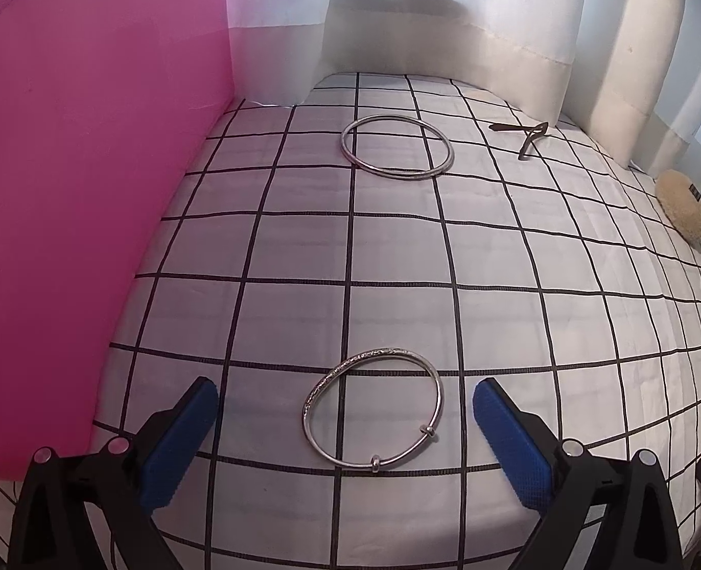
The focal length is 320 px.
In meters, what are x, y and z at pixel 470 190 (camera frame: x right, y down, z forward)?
(0.070, -0.055, 0.167)

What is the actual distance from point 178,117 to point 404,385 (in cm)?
18.4

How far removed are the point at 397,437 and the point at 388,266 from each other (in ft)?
0.24

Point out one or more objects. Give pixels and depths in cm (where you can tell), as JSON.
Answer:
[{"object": "silver bracelet", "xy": [374, 408]}, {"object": "checked table", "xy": [397, 267], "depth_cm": 13.9}]

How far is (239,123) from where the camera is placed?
0.664ft

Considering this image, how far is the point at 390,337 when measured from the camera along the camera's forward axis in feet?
0.40

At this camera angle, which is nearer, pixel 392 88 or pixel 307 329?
pixel 307 329

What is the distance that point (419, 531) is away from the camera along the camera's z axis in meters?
0.08

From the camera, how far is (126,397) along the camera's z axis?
104 millimetres

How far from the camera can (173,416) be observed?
76 millimetres

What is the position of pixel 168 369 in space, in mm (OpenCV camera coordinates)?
(-77, 35, 112)

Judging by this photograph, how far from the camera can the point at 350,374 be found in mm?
115

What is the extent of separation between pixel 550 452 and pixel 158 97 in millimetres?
213

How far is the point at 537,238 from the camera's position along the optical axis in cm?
15.0

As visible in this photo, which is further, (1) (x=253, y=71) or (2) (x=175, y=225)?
(1) (x=253, y=71)

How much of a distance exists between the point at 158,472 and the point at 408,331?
0.336 feet

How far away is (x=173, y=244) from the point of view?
0.14 metres

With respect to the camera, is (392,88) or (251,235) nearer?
(251,235)
